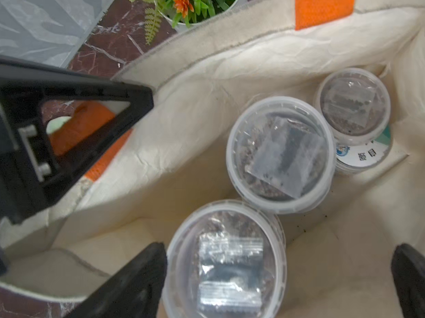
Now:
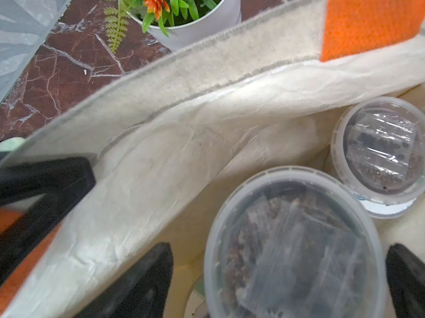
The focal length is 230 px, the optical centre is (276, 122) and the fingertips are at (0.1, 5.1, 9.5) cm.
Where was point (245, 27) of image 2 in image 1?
[248, 5]
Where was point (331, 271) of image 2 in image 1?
[303, 155]
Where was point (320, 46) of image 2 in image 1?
[293, 20]
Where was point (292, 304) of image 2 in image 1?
[278, 173]
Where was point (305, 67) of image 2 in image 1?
[287, 36]
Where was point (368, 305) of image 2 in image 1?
[322, 174]
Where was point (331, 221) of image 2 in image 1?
[305, 129]
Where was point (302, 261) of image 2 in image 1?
[286, 150]
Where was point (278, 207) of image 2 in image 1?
[273, 120]
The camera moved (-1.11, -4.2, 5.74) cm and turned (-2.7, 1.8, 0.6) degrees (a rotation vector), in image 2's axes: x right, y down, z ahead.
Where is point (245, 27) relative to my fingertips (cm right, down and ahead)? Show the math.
In image 1: (248, 5)
Lens distortion: small, but non-square pixels can throw off triangulation
Depth ≈ 7.8 cm
Right of the camera ≈ -1.1 cm
Down from the camera ≈ -3.0 cm
Offset = (right, down, depth) − fingertips = (-1.1, -3.0, 7.8) − (0.1, 5.1, 9.5) = (-1.2, -8.1, -1.7) cm
Would the fingertips close on that exact spot? no
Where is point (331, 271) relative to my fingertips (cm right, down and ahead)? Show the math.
In image 1: (303, 155)
Lens distortion: small
Corrected for the turn = (303, 155) rotated by (2.7, -1.8, -0.6) degrees = (296, 144)
Disparity in y = 144 − 271 = -127 px
Pixels from centre = 144 − 122 = 22 px
Depth = (focal length × move down − pixels from centre × move ahead) / disparity = (230 × (-4.2) − 22 × 5.74) / (-127) = (-966 − 126.28) / (-127) = -1092.28 / (-127) = 8.6 cm
Right of the camera ≈ 2.0 cm
Down from the camera ≈ 5.2 cm
Offset = (right, down, depth) − fingertips = (2.0, 5.2, 8.6) − (0.1, 5.1, 9.5) = (1.9, 0.1, -0.9) cm
Would the fingertips close on that exact spot? yes
